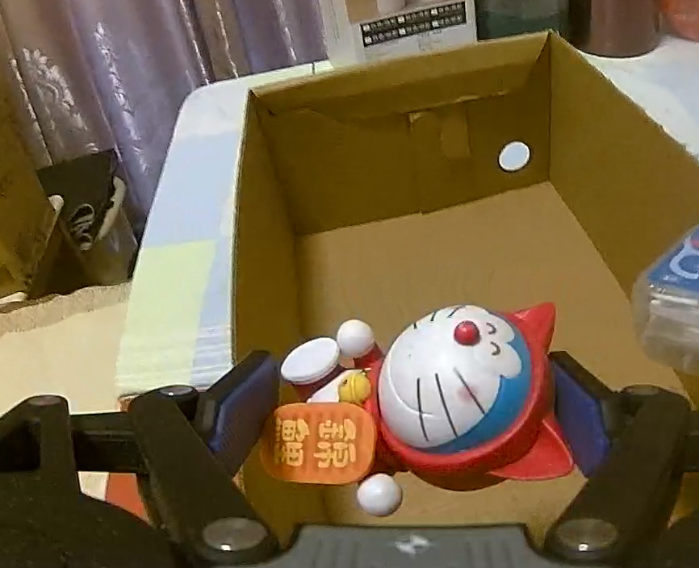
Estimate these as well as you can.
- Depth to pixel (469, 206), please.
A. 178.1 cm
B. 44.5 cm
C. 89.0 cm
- B. 44.5 cm
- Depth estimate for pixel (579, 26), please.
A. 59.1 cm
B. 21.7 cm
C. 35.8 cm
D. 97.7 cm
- A. 59.1 cm
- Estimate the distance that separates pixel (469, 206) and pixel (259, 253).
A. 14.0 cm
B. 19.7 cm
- B. 19.7 cm
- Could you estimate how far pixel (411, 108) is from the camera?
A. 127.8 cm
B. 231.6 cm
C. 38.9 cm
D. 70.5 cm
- C. 38.9 cm
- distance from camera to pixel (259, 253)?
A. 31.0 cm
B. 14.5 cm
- A. 31.0 cm
